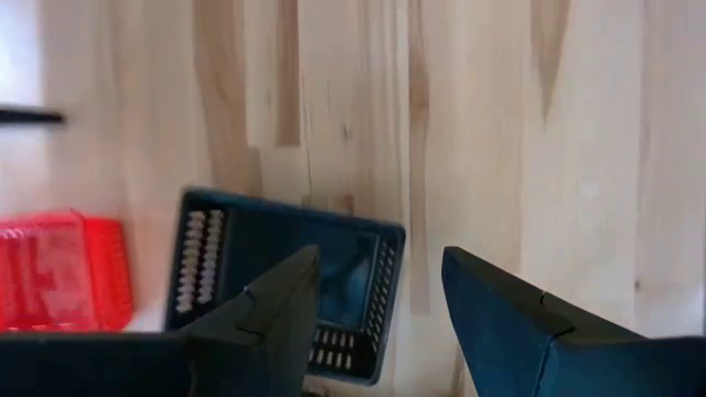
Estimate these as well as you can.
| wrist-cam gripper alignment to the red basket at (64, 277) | 10.3 inches to the left; 4.3 inches down. |
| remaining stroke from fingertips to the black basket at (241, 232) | 6.9 inches. |
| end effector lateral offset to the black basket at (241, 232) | 4.2 inches to the left. |
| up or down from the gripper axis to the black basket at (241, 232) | Down. |
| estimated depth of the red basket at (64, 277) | 12.0 inches. |
